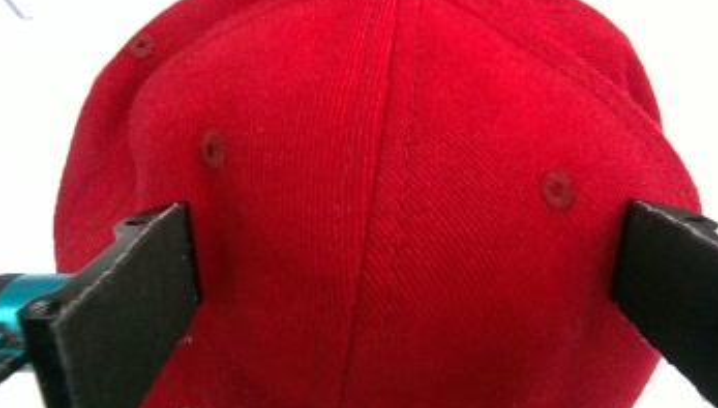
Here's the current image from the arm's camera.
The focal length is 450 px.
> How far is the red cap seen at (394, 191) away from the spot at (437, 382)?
roughly 0.036 m
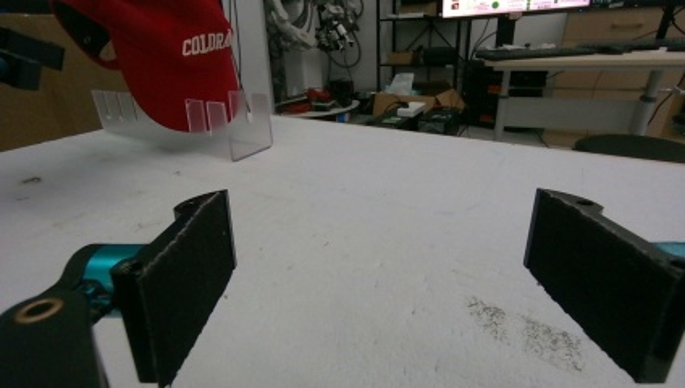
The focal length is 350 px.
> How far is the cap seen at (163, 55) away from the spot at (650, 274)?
roughly 0.439 m
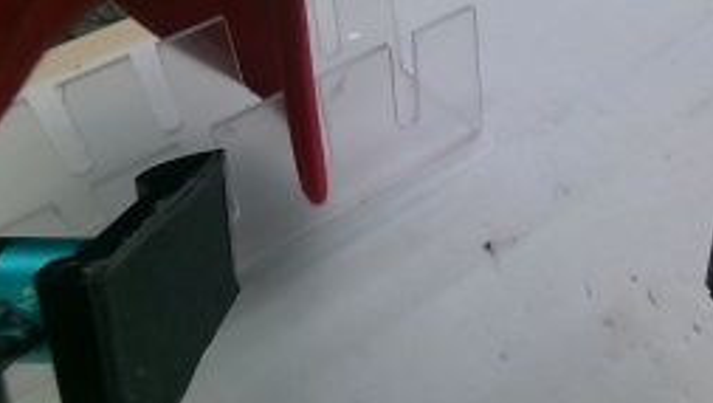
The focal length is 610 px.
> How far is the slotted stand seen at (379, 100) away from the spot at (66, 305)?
roughly 0.174 m
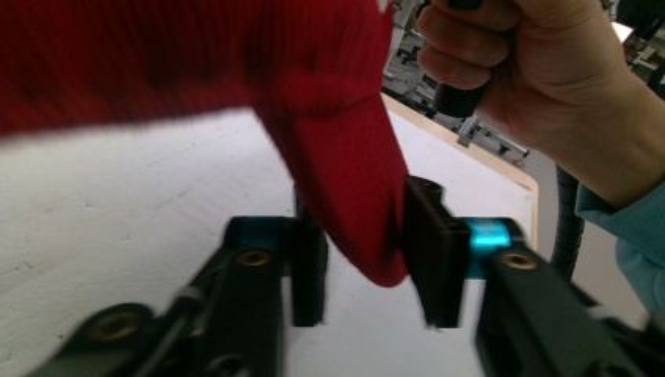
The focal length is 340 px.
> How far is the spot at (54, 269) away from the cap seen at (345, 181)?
roughly 0.190 m
